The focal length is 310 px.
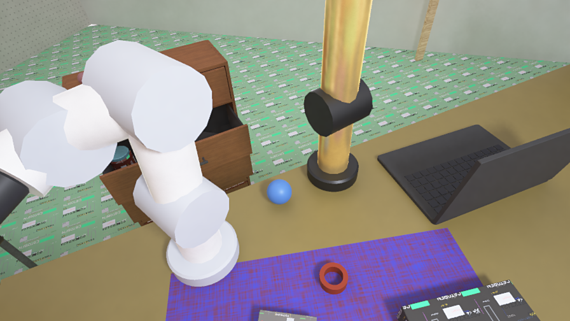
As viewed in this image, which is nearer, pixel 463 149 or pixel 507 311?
pixel 507 311

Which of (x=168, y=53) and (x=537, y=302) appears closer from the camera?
(x=537, y=302)

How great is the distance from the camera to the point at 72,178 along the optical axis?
366 mm

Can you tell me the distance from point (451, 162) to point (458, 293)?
0.326 m

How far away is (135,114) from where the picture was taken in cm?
29.3

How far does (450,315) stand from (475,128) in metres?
0.516

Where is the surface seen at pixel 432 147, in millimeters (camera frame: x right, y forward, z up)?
(353, 743, 31)

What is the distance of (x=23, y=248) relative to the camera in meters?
1.617

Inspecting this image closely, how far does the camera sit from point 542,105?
859 mm

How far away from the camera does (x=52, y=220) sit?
1741 millimetres

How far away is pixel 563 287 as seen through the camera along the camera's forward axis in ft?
1.670

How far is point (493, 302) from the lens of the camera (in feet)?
1.503

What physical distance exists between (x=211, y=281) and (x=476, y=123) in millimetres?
755

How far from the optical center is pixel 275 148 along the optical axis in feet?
6.825

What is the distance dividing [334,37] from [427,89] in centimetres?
232.8

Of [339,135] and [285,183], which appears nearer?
[339,135]

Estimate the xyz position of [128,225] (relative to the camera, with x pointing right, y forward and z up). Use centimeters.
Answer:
(-85.1, 168.8, -35.5)
